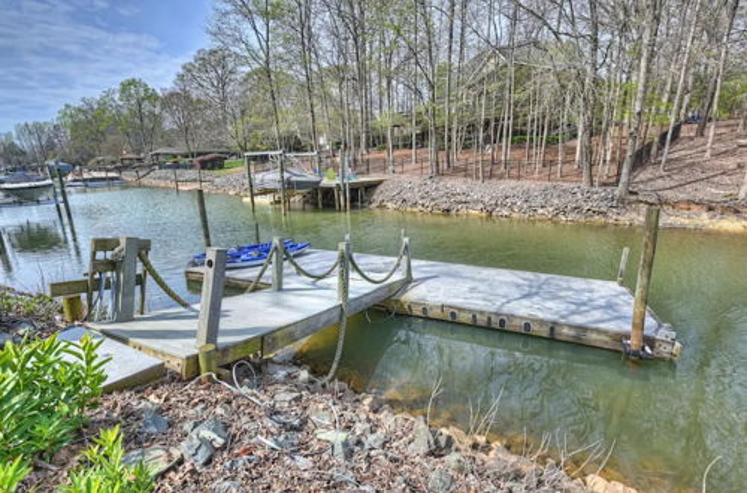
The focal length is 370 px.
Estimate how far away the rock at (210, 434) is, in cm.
272.1
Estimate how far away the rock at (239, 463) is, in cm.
249.5
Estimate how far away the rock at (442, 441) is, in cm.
332.5
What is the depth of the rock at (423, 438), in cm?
321.4
